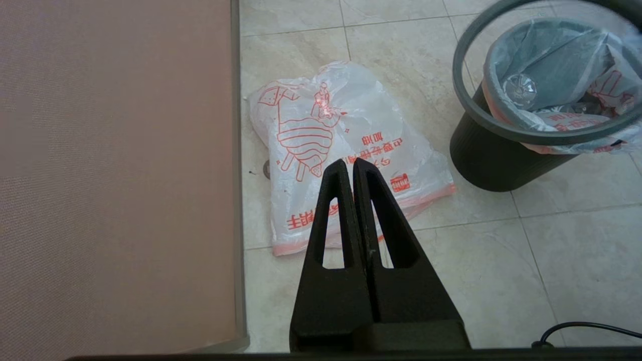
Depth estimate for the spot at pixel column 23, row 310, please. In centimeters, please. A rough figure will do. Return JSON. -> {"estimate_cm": 22}
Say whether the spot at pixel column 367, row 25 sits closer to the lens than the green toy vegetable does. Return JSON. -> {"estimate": null}
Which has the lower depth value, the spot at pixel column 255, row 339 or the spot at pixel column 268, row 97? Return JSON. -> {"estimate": "spot at pixel column 255, row 339"}
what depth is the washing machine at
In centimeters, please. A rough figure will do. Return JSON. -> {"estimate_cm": null}
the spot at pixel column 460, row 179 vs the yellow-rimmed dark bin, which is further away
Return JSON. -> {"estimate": null}
